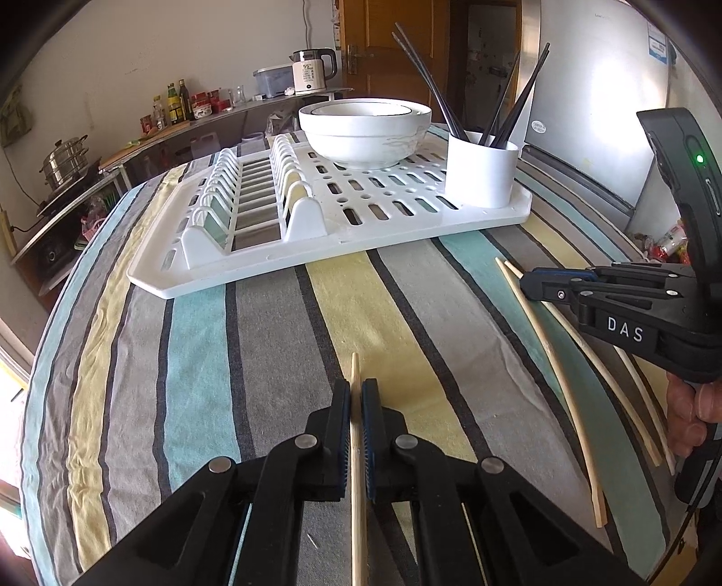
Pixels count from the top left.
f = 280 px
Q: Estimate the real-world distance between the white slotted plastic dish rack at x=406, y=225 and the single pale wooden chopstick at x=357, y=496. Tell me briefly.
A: Around 0.183 meters.
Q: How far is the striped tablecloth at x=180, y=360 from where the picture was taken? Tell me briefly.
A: Depth: 0.141 meters.
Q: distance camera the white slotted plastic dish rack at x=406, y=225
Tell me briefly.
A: Depth: 0.203 meters.
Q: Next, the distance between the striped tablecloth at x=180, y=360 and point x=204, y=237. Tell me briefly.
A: About 0.085 meters apart.
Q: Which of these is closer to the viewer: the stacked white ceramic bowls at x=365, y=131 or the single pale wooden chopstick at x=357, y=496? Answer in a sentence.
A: The single pale wooden chopstick sits closer.
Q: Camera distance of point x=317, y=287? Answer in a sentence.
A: That's 0.176 meters.
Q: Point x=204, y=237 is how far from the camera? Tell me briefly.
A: Roughly 0.166 meters.
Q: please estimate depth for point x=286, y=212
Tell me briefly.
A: Estimated at 0.213 meters.
